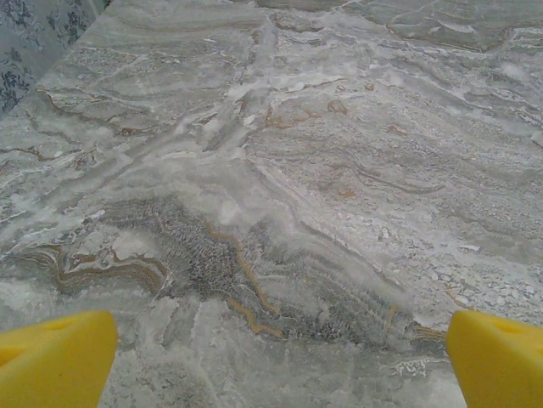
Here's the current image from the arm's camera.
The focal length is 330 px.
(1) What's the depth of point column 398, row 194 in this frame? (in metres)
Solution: About 0.186 metres
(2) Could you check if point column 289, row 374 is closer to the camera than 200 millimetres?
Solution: Yes
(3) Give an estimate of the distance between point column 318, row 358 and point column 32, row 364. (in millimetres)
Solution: About 104 millimetres
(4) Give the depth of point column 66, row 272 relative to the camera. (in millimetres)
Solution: About 166 millimetres
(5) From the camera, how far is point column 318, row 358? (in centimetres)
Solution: About 13.8 centimetres
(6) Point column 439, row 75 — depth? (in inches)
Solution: About 9.7 inches
